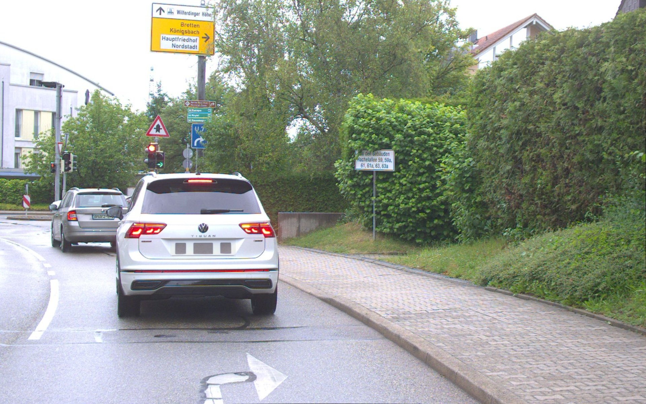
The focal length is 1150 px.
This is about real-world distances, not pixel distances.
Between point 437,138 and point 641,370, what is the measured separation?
1511 centimetres

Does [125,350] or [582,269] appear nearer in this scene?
[125,350]

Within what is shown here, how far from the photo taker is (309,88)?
31.6 meters

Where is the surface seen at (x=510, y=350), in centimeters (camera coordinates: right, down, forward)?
(164, 132, 999)

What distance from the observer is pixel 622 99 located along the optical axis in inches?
574

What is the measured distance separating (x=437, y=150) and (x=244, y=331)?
12.2 metres

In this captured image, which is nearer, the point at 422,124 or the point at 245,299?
the point at 245,299

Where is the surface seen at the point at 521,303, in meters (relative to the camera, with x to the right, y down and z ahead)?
(2.38, 1.25, 13.67)

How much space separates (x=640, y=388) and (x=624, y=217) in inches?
239

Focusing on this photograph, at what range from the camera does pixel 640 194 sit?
13778 millimetres

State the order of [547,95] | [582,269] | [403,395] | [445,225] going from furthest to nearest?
[445,225]
[547,95]
[582,269]
[403,395]

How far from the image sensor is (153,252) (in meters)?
12.2

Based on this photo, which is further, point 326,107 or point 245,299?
point 326,107

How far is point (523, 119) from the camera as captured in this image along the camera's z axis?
17.8 m

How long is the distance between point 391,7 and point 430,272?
15.3 metres

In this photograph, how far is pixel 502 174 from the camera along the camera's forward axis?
1927 centimetres

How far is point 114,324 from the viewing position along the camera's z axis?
41.3 feet

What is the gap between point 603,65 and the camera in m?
15.4

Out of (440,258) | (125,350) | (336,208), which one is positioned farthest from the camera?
(336,208)

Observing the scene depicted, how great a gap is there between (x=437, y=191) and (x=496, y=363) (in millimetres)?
14310

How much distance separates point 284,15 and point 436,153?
35.3ft

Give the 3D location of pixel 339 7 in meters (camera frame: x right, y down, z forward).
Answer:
(0.54, -5.40, 33.01)

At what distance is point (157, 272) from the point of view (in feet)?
39.8
